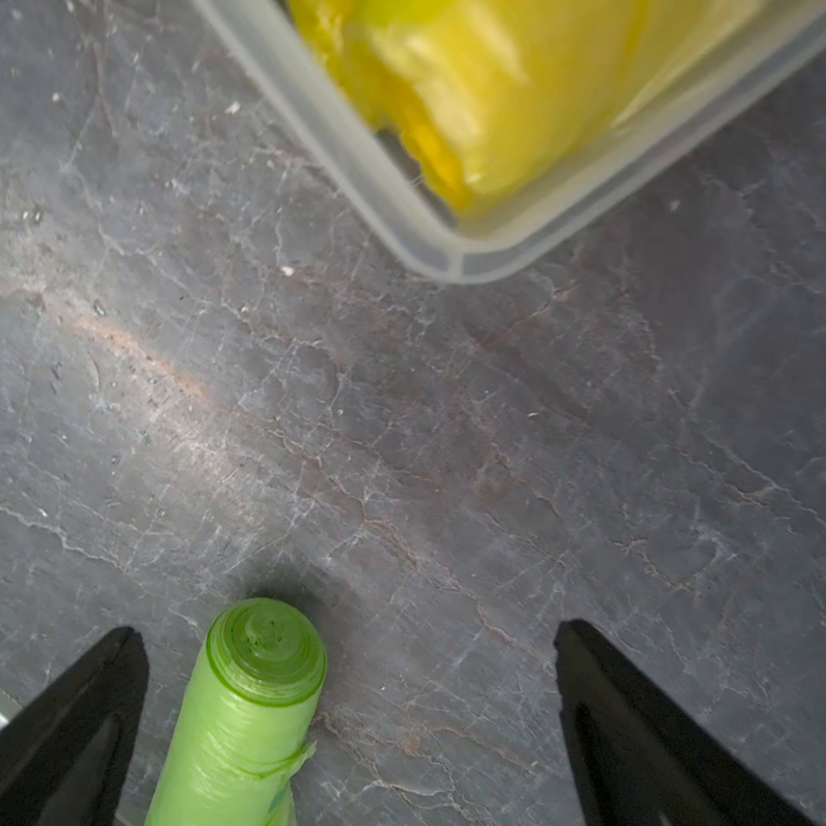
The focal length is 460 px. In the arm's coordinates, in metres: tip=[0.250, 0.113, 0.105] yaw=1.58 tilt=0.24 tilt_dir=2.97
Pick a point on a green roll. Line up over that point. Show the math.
Green roll: pixel (238, 752)
Spot straight below the gripper: (337, 473)
Offset right in the image ≈ -0.036 m
Offset up in the image ≈ -0.083 m
Image right, in the arm's axes = (cos(yaw), sin(yaw)) = (cos(1.58), sin(1.58)) = (-0.009, 1.000)
Image up, in the arm's axes = (-sin(yaw), cos(yaw)) = (-1.000, -0.009)
Move = offset right * image right + offset up * image up = -0.036 * (-0.009, 1.000) + (-0.083) * (-1.000, -0.009) = (0.083, -0.035) m
Goal = tip + move = (0.250, 0.113) + (0.083, -0.035) = (0.333, 0.078) m
Distance to move = sqrt(0.083^2 + (-0.035)^2) = 0.090 m
Already lined up (within 0.02 m)? 0.090 >= 0.02, so no
